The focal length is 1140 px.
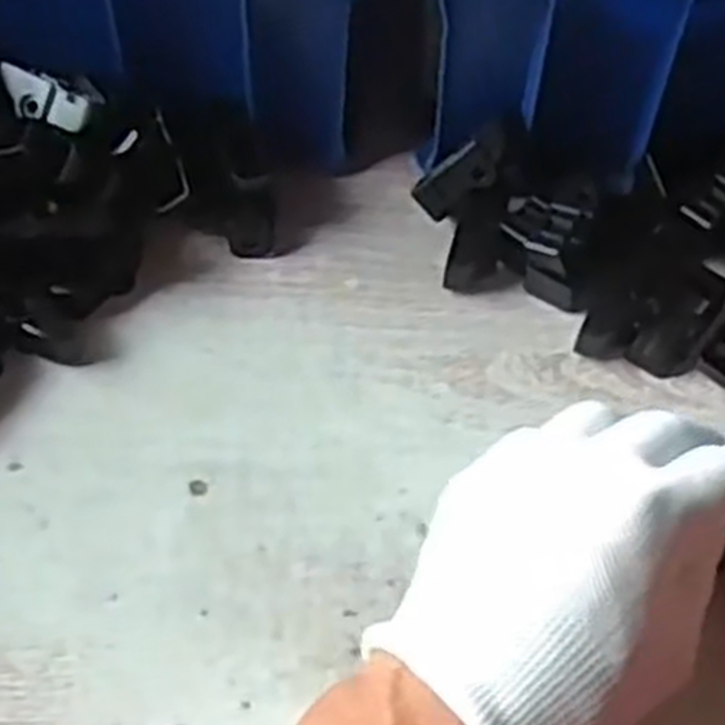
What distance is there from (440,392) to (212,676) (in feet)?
0.459

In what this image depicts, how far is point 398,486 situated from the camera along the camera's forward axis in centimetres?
41.6

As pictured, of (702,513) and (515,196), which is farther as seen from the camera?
(515,196)

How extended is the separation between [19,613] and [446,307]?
200mm

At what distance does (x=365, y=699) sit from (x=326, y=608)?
0.068 meters

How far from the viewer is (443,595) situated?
34.0 cm

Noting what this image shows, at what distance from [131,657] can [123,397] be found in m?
0.103

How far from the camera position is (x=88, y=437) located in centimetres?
42.2

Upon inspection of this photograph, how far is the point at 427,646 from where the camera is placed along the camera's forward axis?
325mm

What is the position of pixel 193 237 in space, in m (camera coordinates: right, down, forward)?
(-0.069, -0.051, 0.478)

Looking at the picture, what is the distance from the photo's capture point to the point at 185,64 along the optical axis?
463 mm

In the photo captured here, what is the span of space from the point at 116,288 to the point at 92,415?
0.058 meters

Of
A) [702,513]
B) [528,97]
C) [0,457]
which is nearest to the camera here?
[702,513]

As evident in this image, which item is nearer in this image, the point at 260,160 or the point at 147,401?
the point at 147,401

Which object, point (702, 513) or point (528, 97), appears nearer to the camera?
point (702, 513)

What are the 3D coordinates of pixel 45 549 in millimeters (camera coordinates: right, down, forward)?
(-109, 65, 394)

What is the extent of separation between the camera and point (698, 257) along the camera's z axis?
0.462 meters

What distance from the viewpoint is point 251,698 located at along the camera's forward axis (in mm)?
367

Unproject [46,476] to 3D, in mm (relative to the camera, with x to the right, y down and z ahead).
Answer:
(-113, 41, 412)

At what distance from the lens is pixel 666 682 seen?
0.331 m

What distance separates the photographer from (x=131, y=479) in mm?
413

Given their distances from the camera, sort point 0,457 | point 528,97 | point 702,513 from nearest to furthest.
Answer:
1. point 702,513
2. point 0,457
3. point 528,97

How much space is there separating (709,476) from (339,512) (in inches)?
5.39
